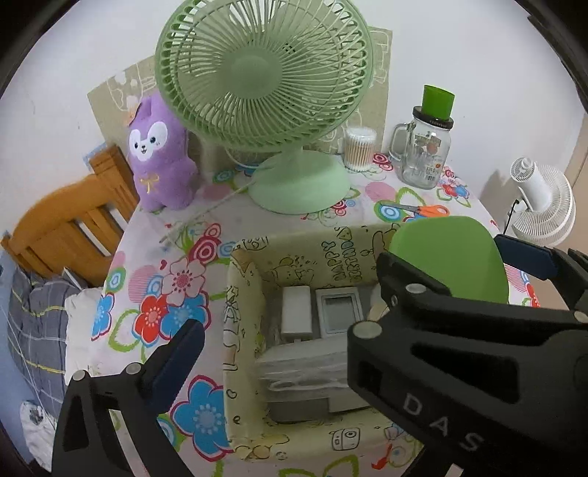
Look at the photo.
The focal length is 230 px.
Tell me the distance from the viewpoint to the surface at <322, 417>.
A. 0.164m
B. 0.104m
A
At what distance from the camera does the surface at <395, 150> appear?
A. 0.726m
B. 0.369m
B
Using depth, how far is the surface at <371, 262> from the surface at <258, 299>?
A. 0.231m
B. 0.158m
C. 0.109m
C
